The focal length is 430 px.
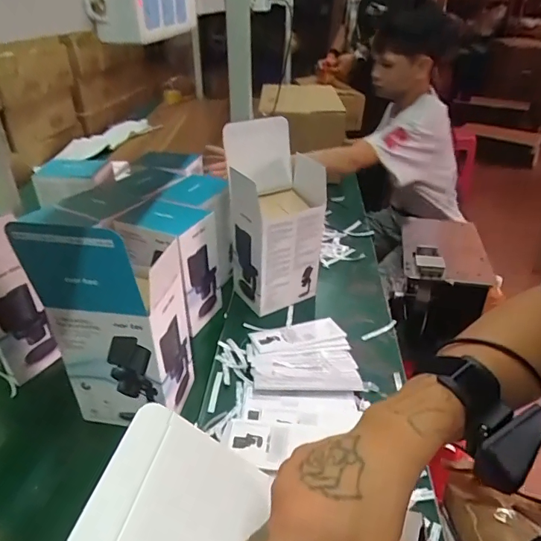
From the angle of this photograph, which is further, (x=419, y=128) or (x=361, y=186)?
(x=361, y=186)

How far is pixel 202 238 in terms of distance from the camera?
79.3cm

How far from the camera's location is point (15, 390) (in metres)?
0.737

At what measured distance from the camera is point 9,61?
1488 mm

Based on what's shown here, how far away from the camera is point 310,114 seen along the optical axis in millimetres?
1476

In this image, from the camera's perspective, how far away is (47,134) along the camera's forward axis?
5.818ft

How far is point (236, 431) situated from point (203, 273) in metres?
0.322

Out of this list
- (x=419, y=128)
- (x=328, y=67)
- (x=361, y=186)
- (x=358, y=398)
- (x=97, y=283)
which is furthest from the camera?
(x=328, y=67)

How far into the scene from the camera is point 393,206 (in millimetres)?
1614

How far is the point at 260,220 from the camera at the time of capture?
0.790 metres

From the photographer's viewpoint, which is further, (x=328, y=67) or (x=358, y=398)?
(x=328, y=67)

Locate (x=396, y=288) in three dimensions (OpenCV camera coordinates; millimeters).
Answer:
(448, 62, 1508)

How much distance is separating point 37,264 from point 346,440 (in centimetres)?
41.8

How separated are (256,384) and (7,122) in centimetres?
147.1

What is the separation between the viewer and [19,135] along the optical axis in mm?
1645

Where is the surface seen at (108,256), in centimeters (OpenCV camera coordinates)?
(-18.3, -1.6, 48.1)

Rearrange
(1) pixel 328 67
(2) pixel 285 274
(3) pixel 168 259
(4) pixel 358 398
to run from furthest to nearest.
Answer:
1. (1) pixel 328 67
2. (2) pixel 285 274
3. (4) pixel 358 398
4. (3) pixel 168 259

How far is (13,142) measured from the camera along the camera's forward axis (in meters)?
1.630

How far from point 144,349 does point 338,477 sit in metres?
0.379

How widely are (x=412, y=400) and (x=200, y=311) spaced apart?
626 mm

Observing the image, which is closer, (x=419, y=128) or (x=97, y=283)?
(x=97, y=283)

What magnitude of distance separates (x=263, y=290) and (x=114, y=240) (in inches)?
17.66

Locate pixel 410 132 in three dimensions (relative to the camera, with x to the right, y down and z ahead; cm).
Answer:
(40.4, -39.8, 122.5)
